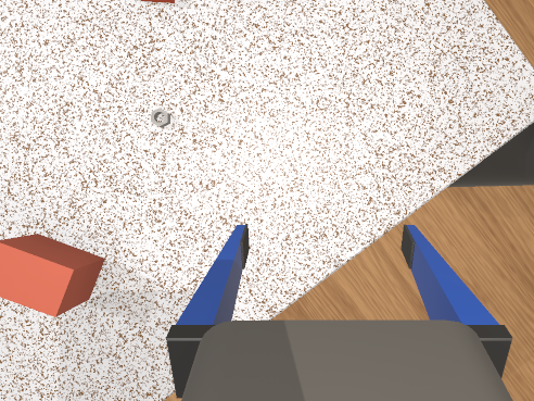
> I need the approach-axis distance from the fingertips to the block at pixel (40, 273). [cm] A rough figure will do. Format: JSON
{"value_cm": 12}
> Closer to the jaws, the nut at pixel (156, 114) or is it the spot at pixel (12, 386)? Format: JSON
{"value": "nut at pixel (156, 114)"}
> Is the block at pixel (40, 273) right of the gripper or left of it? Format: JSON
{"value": "left"}
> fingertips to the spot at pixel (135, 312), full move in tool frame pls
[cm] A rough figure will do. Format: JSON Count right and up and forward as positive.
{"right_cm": -18, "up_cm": -18, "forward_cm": 16}
